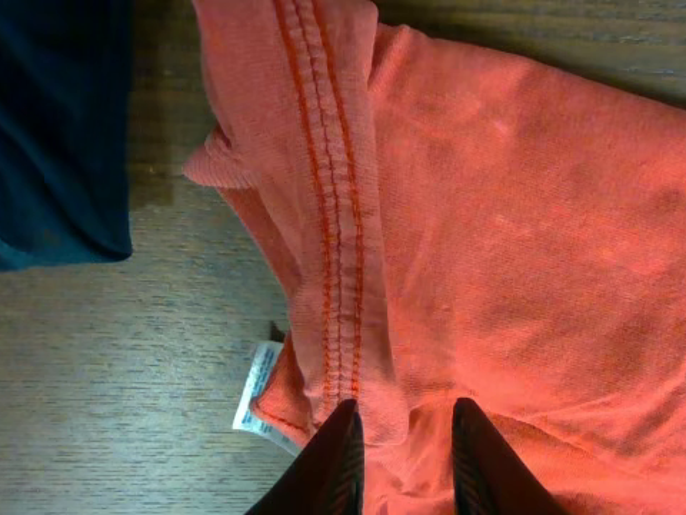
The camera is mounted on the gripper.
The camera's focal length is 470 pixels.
Is the white tag right of the gripper or left of it?
(1) left
(2) right
=> 1
Align with the dark blue garment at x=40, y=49: left or right?
(1) right
(2) left
=> 2
From the wrist camera view, is the red cloth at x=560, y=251 on the gripper's left side?
(1) No
(2) Yes
=> 1
How far forward is the red cloth, measured from the fingertips along where the gripper points?
(1) 0.05 meters
(2) 0.03 meters
(3) 0.01 meters
(4) 0.02 meters
=> 1
How far must I push the gripper forward so the fingertips line up with the dark blue garment?
(1) 0.02 meters
(2) 0.08 meters
(3) 0.05 meters
(4) 0.03 meters
=> 4
